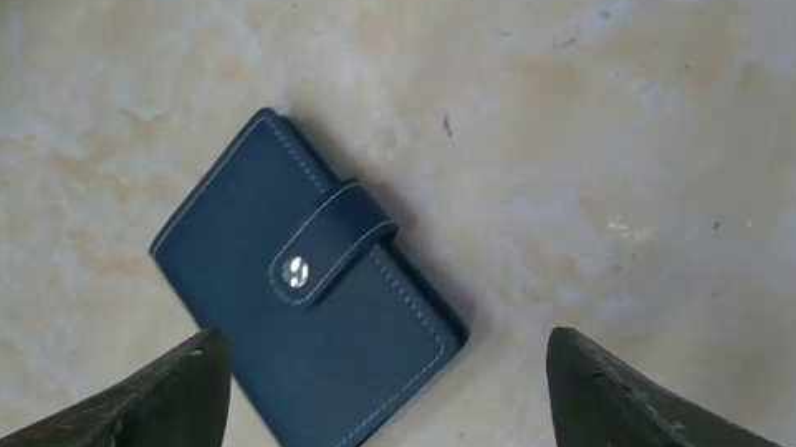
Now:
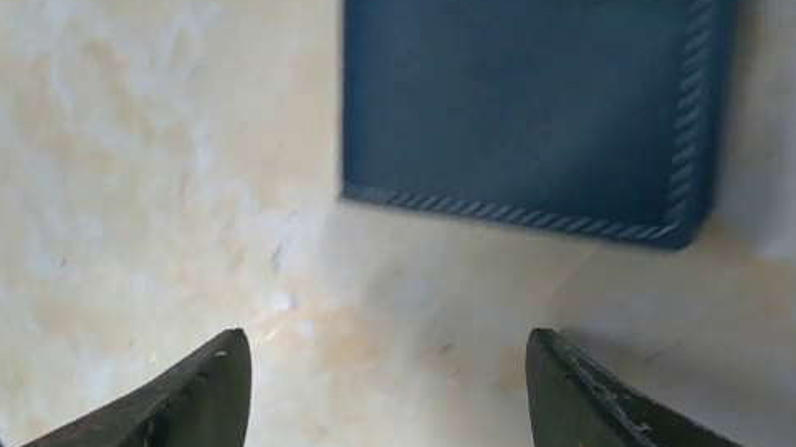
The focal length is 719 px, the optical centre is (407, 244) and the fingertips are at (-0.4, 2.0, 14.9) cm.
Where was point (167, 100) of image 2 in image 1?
[55, 374]
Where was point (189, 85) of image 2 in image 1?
[67, 363]
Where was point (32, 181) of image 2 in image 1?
out of view
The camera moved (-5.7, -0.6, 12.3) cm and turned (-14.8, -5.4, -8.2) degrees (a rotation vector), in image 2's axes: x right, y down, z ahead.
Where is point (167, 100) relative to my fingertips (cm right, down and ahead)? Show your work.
Match in image 1: (55, 374)
Lens distortion: small
With the camera's turn undone = (55, 374) rotated by (14.8, 5.4, 8.2) degrees = (136, 141)
Disparity in y = 141 − 100 = 41 px
Pixels from centre = 141 − 244 = -103 px
Depth = (focal length × move down − pixels from centre × move ahead) / disparity = (719 × (-0.6) − (-103) × 12.3) / 41 = (-431.4 − (-1266.9)) / 41 = 835.5 / 41 = 20.4 cm
Right of the camera = (x − centre x) × depth / focal length = (167 − 407) × 20.4 / 719 = -6.8 cm
Down from the camera = (y − centre y) × depth / focal length = (100 − 244) × 20.4 / 719 = -4.1 cm
Offset = (right, down, depth) − fingertips = (-6.8, -4.1, 20.4) − (-0.4, 2.0, 14.9) = (-6.4, -6.1, 5.5) cm
Between the fingers? no
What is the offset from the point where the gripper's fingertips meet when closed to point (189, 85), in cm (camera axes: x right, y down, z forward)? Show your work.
Match in image 1: (67, 363)
Lens distortion: small
With the camera's turn undone = (67, 363) rotated by (14.8, 5.4, 8.2) degrees = (147, 132)
Disparity in y = 132 − 85 = 47 px
Pixels from centre = 132 − 244 = -112 px
Depth = (focal length × move down − pixels from centre × move ahead) / disparity = (719 × (-0.6) − (-112) × 12.3) / 47 = (-431.4 − (-1377.6)) / 47 = 946.2 / 47 = 20.1 cm
Right of the camera = (x − centre x) × depth / focal length = (189 − 407) × 20.1 / 719 = -6.1 cm
Down from the camera = (y − centre y) × depth / focal length = (85 − 244) × 20.1 / 719 = -4.4 cm
Offset = (right, down, depth) − fingertips = (-6.1, -4.4, 20.1) − (-0.4, 2.0, 14.9) = (-5.7, -6.4, 5.2) cm
Between the fingers? no
